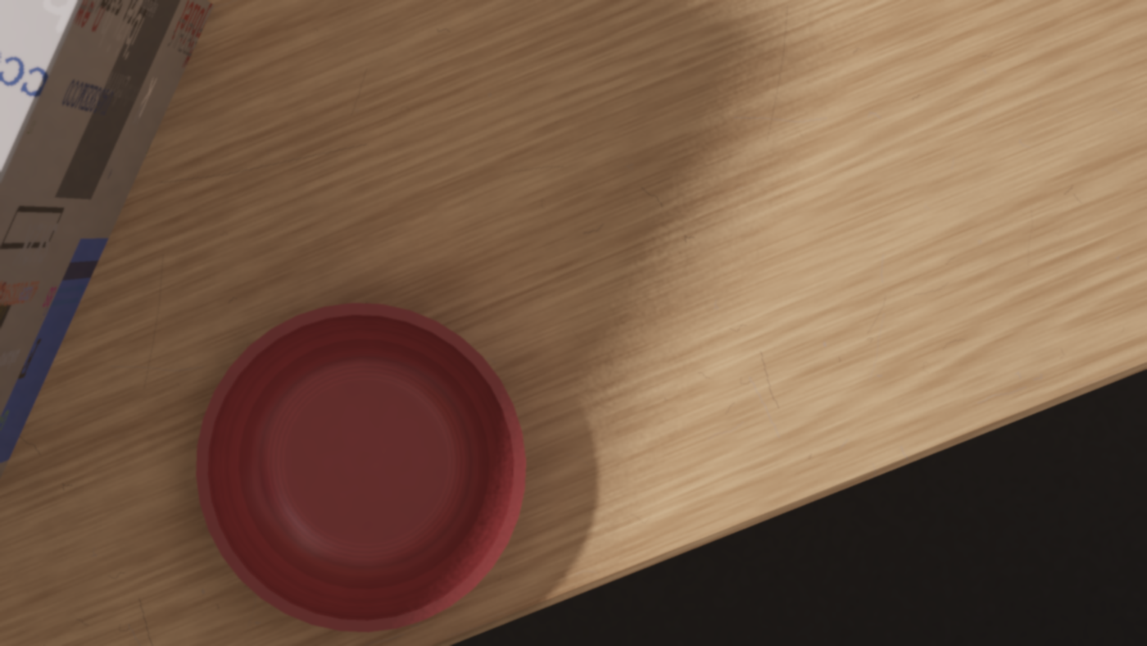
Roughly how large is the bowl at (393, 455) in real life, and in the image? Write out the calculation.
Real span ≈ 8.3 cm
Edge pixels: (205, 519), (516, 415)
Span in the image = √((516 − 205)² + (519 − 415)²) = 328 px
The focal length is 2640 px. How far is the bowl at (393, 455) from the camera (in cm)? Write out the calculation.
Depth = focal length × real span ÷ span in the image = 2640 × 8.3 ÷ 328 = 66.8 cm
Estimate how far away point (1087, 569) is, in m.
1.30
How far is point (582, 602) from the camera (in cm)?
130.0
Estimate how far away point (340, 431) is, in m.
0.68
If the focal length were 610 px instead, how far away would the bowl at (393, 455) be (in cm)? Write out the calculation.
Depth = focal length × real span ÷ span in the image = 610 × 8.3 ÷ 328 = 15.4 cm
